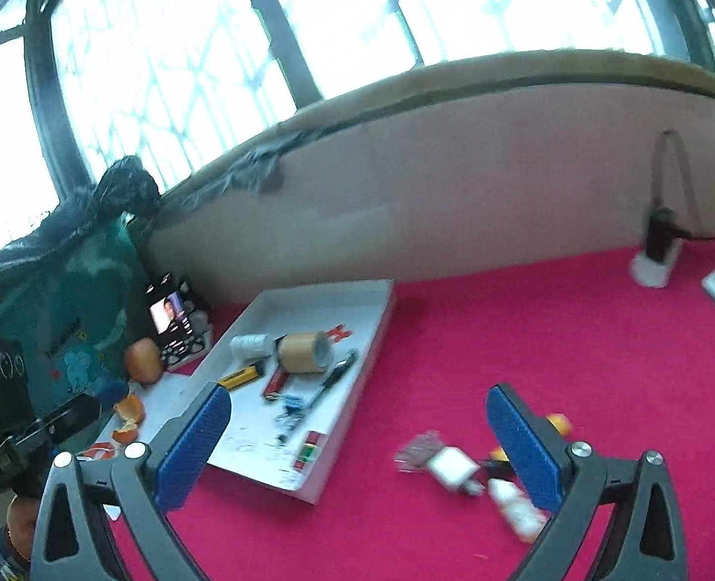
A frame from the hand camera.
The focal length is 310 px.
Tell me which of the cloth at (460, 465) and the surface at (415, 363) sits nearer to the lens. Answer: The cloth at (460, 465).
Tell me which of the surface at (409, 35) and the surface at (474, 527) sits nearer to the lens. Answer: The surface at (474, 527).
Tell me which of the surface at (461, 276) and the surface at (279, 310) sits nearer to the lens. Answer: The surface at (461, 276).
Tell me which of the surface at (129, 219) and the surface at (386, 337) sits nearer to the lens. Answer: The surface at (386, 337).
Now find how far the cloth at (460, 465) is from the surface at (461, 276). Answer: Approximately 11.8 in.
What is the distance between the surface at (129, 219) and the surface at (386, 337), measured point to point? Answer: Approximately 25.7 in.
How far is the surface at (474, 527) located from the surface at (415, 363)? Answer: Approximately 7.8 in.
